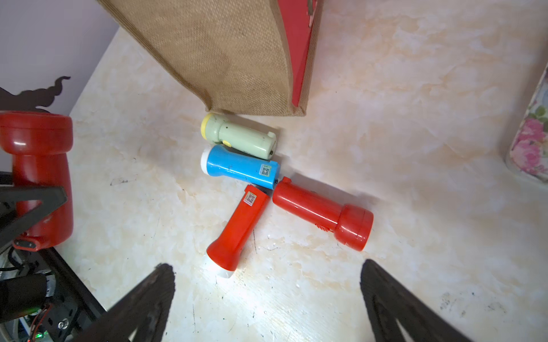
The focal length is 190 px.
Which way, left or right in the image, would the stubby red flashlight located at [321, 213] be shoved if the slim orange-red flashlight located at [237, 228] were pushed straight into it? right
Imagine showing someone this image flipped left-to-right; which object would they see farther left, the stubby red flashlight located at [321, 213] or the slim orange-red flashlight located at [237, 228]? the stubby red flashlight
